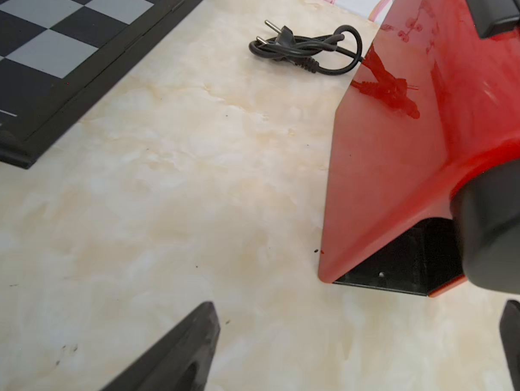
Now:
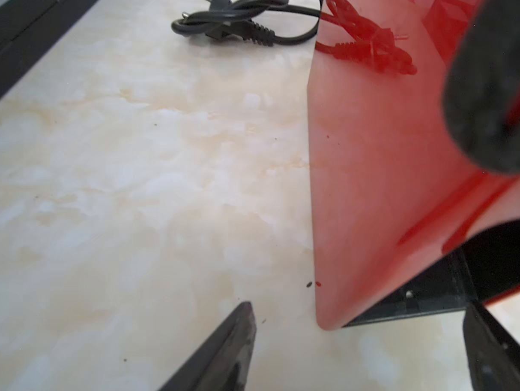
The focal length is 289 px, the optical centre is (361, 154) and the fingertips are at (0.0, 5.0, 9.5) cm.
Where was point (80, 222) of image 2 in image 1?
[174, 173]
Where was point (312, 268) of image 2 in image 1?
[320, 241]
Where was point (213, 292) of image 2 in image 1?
[254, 240]
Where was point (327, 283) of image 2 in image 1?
[328, 252]
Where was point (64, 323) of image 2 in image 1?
[162, 234]
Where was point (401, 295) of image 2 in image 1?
[376, 273]
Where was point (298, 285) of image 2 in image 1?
[308, 249]
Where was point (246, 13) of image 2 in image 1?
[306, 53]
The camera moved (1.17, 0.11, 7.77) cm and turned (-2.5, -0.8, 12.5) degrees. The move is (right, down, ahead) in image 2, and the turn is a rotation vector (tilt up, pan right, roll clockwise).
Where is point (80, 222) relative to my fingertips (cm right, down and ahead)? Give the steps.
In image 1: (174, 173)
Lens distortion: small
Without the rotation = (174, 173) rotated by (2.5, 0.8, -12.5) degrees = (188, 199)
Disparity in x = 188 - 80 = 108 px
Pixels from centre = 188 - 361 = -173 px
Depth = (focal length * move right - pixels from centre * move ahead) / disparity = (289 * 1.17 - (-173) * 7.77) / 108 = (338.13 - (-1344.21)) / 108 = 1682.34 / 108 = 15.6 cm
Right of the camera ~ -15.3 cm
Down from the camera ~ 3.5 cm
Offset = (right, down, depth) - fingertips = (-15.3, 3.5, 15.6) - (0.0, 5.0, 9.5) = (-15.3, -1.5, 6.1) cm
Between the fingers? no
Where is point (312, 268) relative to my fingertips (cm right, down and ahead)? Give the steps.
In image 1: (320, 241)
Lens distortion: small
Without the rotation = (320, 241) rotated by (2.5, 0.8, -12.5) degrees = (343, 234)
Disparity in y = 234 - 268 = -34 px
Pixels from centre = 234 - 154 = 80 px
Depth = (focal length * move down - pixels from centre * move ahead) / disparity = (289 * 0.11 - 80 * 7.77) / (-34) = (31.79 - 621.6) / (-34) = -589.81 / (-34) = 17.3 cm
Right of the camera ~ -2.9 cm
Down from the camera ~ 6.4 cm
Offset = (right, down, depth) - fingertips = (-2.9, 6.4, 17.3) - (0.0, 5.0, 9.5) = (-2.9, 1.4, 7.8) cm
Between the fingers? no
